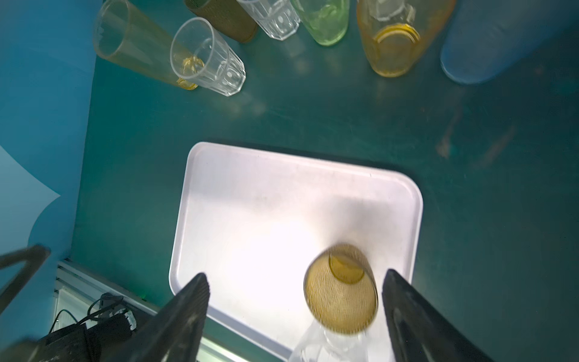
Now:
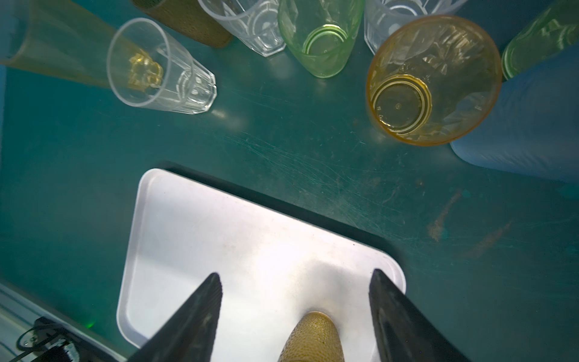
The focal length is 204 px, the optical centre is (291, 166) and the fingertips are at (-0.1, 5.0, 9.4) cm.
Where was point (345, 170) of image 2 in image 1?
[355, 114]
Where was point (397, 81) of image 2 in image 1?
[388, 32]
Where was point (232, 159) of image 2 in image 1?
[260, 124]
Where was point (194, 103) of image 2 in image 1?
[229, 84]
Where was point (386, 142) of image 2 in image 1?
[387, 85]
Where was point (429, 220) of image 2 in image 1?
[436, 140]
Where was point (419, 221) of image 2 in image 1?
[427, 143]
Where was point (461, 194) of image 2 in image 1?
[462, 112]
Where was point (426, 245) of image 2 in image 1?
[438, 163]
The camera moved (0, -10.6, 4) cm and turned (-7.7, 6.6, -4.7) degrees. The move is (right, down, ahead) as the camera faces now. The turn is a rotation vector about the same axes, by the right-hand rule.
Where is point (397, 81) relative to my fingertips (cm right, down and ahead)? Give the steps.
Same point in image 1: (388, 32)
Lens distortion: small, but non-square pixels can throw off triangulation
Depth by eye ≈ 22.1 cm
Right of the camera ≈ 11.5 cm
Down from the camera ≈ -8.5 cm
From the fingertips = (right, down, depth) - fingertips = (11.5, -8.5, 22.1) - (-0.1, 5.0, 9.4) = (11.6, -13.5, 12.7) cm
Is that point where the fingertips would close? no
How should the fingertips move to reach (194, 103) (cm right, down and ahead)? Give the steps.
Same point in image 1: (229, 84)
Lens distortion: small
Without the rotation = (229, 84) rotated by (7.7, -6.6, 4.7) degrees = (206, 39)
Disparity in y = 39 - 103 = -64 px
Pixels from centre = 39 - 166 = -127 px
Depth = (focal length * move down - pixels from centre * move ahead) / disparity = (204 * (-10.6) - (-127) * 4) / (-64) = (-2162.4 - (-508)) / (-64) = -1654.4 / (-64) = 25.9 cm
Right of the camera ≈ -12.4 cm
Down from the camera ≈ -7.5 cm
From the fingertips = (right, down, depth) - fingertips = (-12.4, -7.5, 25.9) - (-0.1, 5.0, 9.4) = (-12.3, -12.5, 16.5) cm
Is that point where the fingertips would close? no
